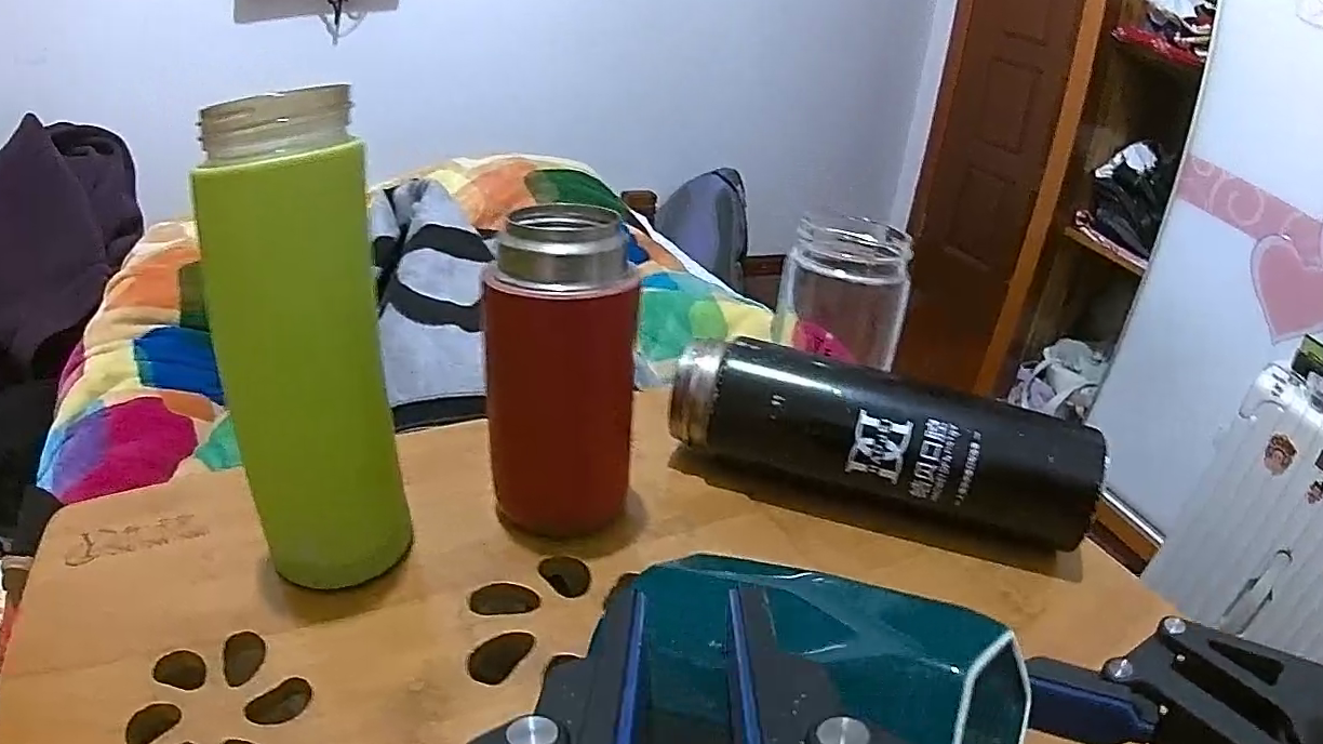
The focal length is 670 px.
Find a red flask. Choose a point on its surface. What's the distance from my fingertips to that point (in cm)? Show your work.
Where the fingertips would meet: at (691, 613), depth ≈ 13.1 cm
Red flask: at (561, 380), depth ≈ 23.6 cm
Ahead = object depth − fingertip depth = 23.6 − 13.1 = 10.5 cm
Right of the fingertips ≈ -4.7 cm
Down from the fingertips ≈ -5.6 cm
Straight-line distance = √(ahead² + right² + down²) = √(10.5² + (-4.7)² + (-5.6)²) = 12.8 cm
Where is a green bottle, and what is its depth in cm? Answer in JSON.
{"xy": [296, 358], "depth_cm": 18.4}
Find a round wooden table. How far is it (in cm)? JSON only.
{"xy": [150, 607], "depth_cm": 20.0}
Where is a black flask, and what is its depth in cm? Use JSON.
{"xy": [884, 455], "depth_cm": 28.5}
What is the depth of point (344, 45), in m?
1.247
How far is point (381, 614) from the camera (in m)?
0.225
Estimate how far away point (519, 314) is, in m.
0.221
